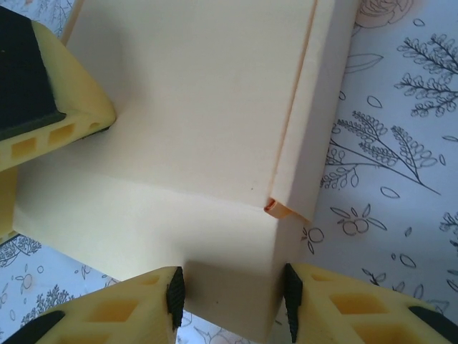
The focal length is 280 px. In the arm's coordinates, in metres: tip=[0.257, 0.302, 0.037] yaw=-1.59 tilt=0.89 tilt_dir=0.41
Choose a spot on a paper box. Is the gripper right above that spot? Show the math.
Paper box: at (194, 122)
Where the gripper would land: (234, 278)
Offset right in the picture ≈ -0.007 m
Offset up in the picture ≈ 0.053 m
Picture right, in the arm's axes = (cos(yaw), sin(yaw)) = (cos(-1.59), sin(-1.59)) = (-0.019, -1.000)
Picture up, in the arm's axes = (-sin(yaw), cos(yaw)) = (1.000, -0.019)
Move = offset right × picture right + offset up × picture up = -0.007 × (-0.019, -1.000) + 0.053 × (1.000, -0.019) = (0.053, 0.006) m
New position = tip + move = (0.257, 0.302) + (0.053, 0.006) = (0.310, 0.308) m
Length of the move = √(0.053² + 0.006²) = 0.053 m
Lined up (within 0.02 m)? 0.053 ≥ 0.02, so no
